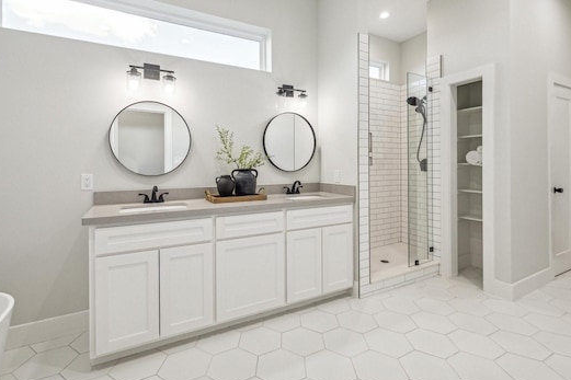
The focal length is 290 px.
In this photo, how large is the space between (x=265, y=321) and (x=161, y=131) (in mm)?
1786

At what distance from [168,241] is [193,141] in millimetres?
1005

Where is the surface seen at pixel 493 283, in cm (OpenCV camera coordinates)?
(197, 88, 293)

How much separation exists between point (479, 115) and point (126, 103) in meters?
3.66

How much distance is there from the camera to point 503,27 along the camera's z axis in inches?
110

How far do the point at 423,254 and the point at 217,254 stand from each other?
242cm

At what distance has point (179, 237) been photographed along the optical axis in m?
1.98

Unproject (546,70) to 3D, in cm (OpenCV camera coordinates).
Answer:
(272, -126, 317)

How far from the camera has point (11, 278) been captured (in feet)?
6.58

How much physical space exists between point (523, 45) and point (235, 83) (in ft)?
9.10

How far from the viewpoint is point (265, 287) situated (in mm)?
2342

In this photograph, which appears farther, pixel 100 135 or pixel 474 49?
pixel 474 49

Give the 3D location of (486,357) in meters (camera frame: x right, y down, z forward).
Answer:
(1.27, 1.06, 1.97)

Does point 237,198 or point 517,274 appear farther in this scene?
point 517,274

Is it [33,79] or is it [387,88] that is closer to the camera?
[33,79]

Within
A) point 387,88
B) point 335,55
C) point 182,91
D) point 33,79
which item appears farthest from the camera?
point 387,88

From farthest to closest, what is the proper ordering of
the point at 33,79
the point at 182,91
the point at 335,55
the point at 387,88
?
the point at 387,88 > the point at 335,55 > the point at 182,91 > the point at 33,79

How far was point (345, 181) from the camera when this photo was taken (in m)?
2.94

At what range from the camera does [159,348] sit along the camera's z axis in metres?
2.02

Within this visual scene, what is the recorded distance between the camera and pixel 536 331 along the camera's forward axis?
229 centimetres

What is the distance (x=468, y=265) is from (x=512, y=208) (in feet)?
3.76

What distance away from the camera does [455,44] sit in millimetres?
3156

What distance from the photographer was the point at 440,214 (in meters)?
3.32
